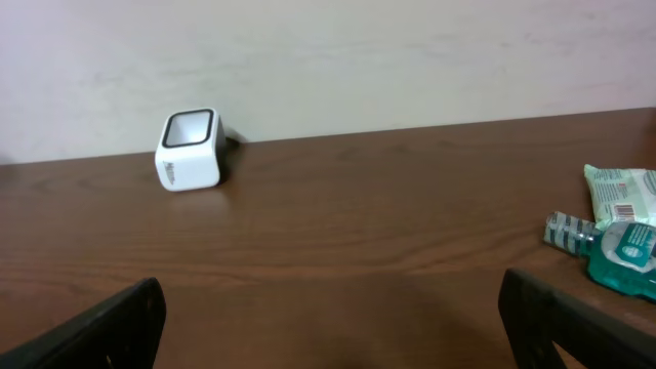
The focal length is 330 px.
Compute the distance from the fingertips to the scanner at (x=190, y=151). No need to be exact. Say it as you would aloud.
Answer: Forty-one centimetres
After a 20 centimetres push forward along its pointing axis, is the end effector still shy of the bottle at (x=627, y=257)?
Answer: No
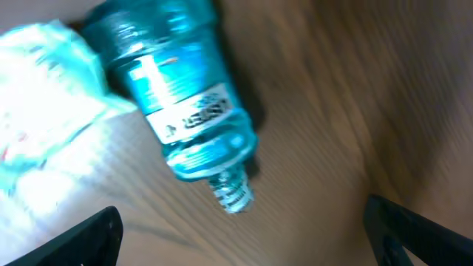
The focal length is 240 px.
Compute the distance from the fingertips to the teal bottle at (x=178, y=97). No need to be exact. Say it as you would aloud.
Answer: Ten centimetres
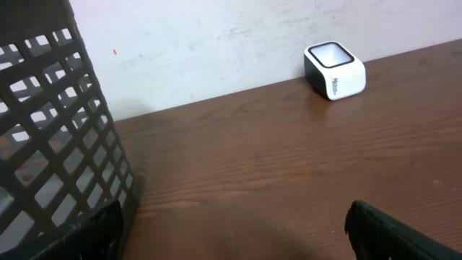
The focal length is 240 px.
Compute the distance from the fingertips to the scanner at (x=334, y=71). No need to be exact. Say it as you would aloud.
Answer: Forty-three centimetres
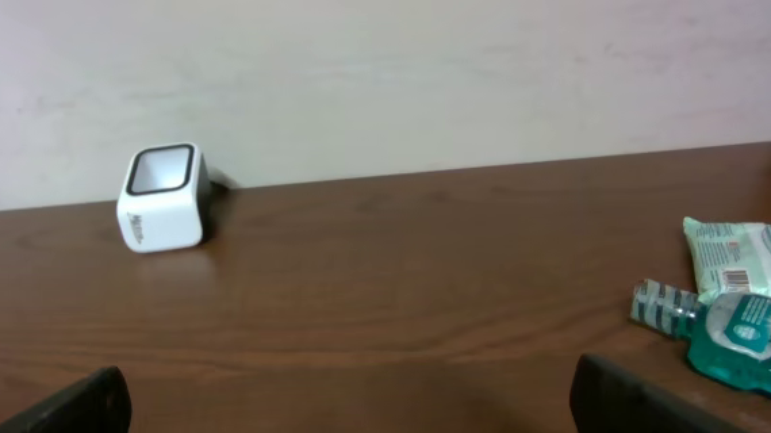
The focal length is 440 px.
Compute the distance from the fingertips to the crinkly white packet at (x=733, y=257). No need to be exact. Say it as you would aloud.
Answer: Forty centimetres
